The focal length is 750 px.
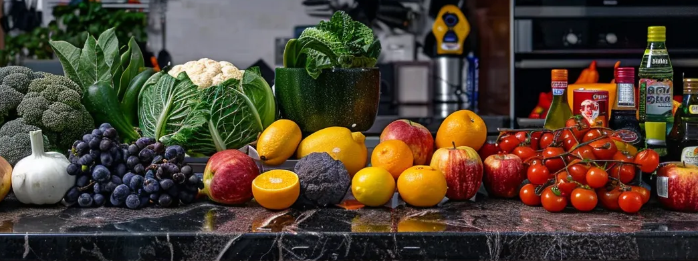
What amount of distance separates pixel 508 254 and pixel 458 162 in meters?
0.24

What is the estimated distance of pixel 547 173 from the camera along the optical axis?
4.14 feet

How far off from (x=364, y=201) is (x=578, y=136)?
1.32ft

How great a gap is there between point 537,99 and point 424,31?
88 cm

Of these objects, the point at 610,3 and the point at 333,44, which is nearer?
the point at 333,44

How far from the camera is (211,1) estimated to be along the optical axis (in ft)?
13.5

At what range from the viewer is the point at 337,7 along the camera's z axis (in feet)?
13.8

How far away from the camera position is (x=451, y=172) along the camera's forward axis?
1.27 metres

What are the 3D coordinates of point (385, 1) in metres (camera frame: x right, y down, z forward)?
(0.20, -0.72, 4.17)

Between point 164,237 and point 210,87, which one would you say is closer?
point 164,237

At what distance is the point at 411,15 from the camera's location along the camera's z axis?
4.20 m

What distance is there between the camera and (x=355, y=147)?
133cm

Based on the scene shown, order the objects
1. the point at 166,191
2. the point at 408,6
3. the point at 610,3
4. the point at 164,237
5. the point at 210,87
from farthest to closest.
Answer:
the point at 408,6 → the point at 610,3 → the point at 210,87 → the point at 166,191 → the point at 164,237

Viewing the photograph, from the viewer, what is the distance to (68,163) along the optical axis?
124 cm

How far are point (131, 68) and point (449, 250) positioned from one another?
2.92ft

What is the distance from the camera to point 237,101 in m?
1.47

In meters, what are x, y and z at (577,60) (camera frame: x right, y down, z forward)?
(1.06, -0.33, 3.60)

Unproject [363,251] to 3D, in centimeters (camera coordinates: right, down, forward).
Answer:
(2, 17, 106)

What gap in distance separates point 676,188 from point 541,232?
306 mm

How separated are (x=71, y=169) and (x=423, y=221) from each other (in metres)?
0.57

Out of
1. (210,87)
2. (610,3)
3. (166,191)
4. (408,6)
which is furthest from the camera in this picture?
(408,6)

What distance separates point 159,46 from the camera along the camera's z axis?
13.4ft

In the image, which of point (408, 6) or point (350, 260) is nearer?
point (350, 260)
